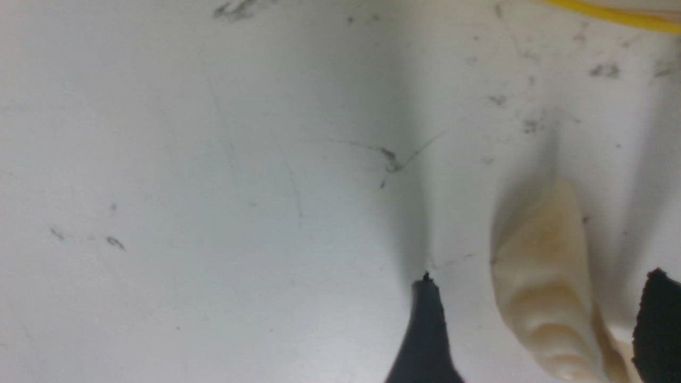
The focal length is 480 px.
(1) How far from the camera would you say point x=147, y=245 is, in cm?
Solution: I'd say 11.9 cm.
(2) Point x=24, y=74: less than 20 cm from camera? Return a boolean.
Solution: True
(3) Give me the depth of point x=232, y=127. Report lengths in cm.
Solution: About 11.1 cm.
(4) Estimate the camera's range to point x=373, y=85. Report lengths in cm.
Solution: 10.9 cm.
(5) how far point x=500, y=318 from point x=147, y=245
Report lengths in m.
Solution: About 0.095 m apart.
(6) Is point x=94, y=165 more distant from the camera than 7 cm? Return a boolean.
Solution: True
